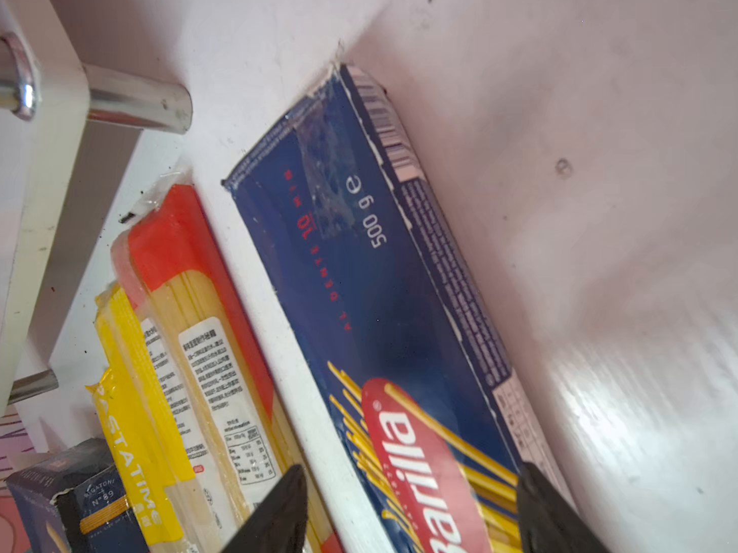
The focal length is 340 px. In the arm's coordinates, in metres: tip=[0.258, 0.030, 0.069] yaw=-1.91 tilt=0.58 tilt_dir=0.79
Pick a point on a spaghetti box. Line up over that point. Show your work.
Spaghetti box: at (440, 432)
Going straight down, the gripper lands at: (433, 437)
Offset right in the image ~ 0.002 m
Offset up in the image ~ 0.002 m
Image right, in the arm's axes = (cos(yaw), sin(yaw)) = (cos(-1.91), sin(-1.91)) = (-0.333, -0.943)
Image up, in the arm's axes = (-sin(yaw), cos(yaw)) = (0.943, -0.333)
Move = offset right * image right + offset up * image up = 0.002 * (-0.333, -0.943) + 0.002 * (0.943, -0.333) = (0.001, -0.003) m
Goal = tip + move = (0.258, 0.030) + (0.001, -0.003) = (0.259, 0.027) m
Length of the move = sqrt(0.001**2 + (-0.003)**2) = 0.003 m
Lined up already (within 0.02 m)? 0.003 < 0.02, so yes
